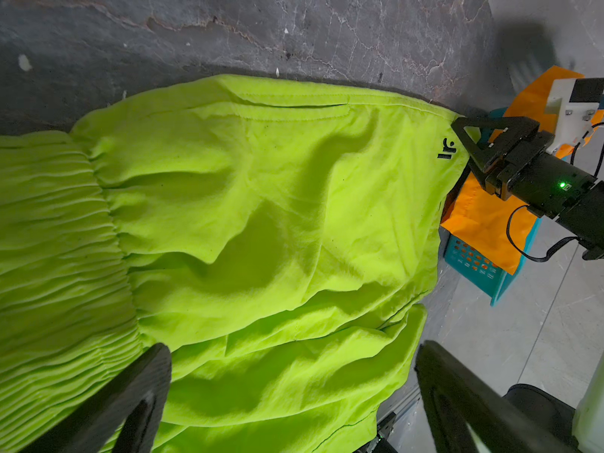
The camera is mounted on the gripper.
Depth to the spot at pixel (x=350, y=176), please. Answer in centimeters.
22.8 cm
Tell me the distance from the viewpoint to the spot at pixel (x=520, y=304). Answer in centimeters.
65.9 cm
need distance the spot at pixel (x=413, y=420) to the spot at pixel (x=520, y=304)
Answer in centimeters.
46.4 cm
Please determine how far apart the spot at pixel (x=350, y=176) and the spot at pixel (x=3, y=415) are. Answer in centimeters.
22.8 cm
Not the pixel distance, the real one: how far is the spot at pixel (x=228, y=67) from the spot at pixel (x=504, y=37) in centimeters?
49.7 cm
